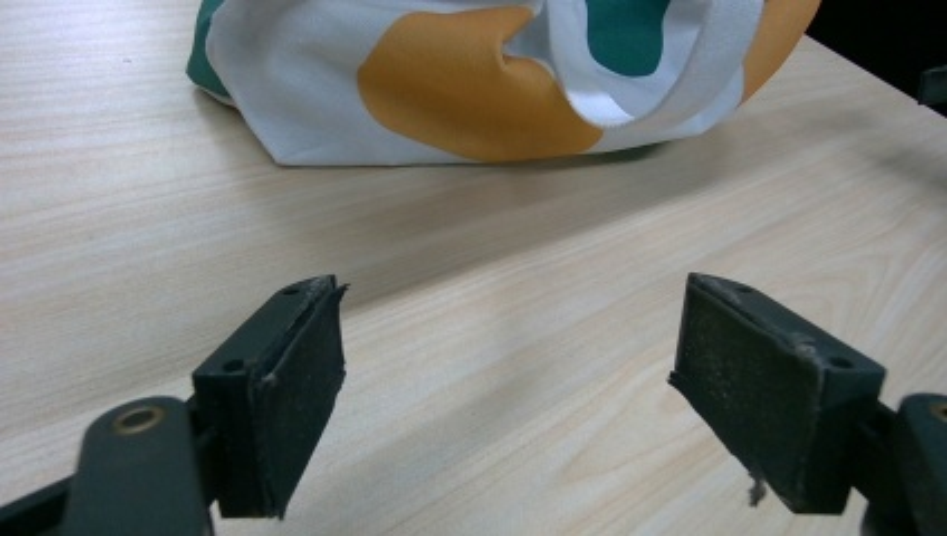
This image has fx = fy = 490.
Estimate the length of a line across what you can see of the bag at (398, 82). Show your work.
True size ≈ 27.7 cm
Opposite edges: (195, 82), (762, 82)
Size in pixels = 762 − 195 = 567 px
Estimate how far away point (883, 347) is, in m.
0.224
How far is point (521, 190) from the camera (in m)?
0.232
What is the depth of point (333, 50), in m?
0.174
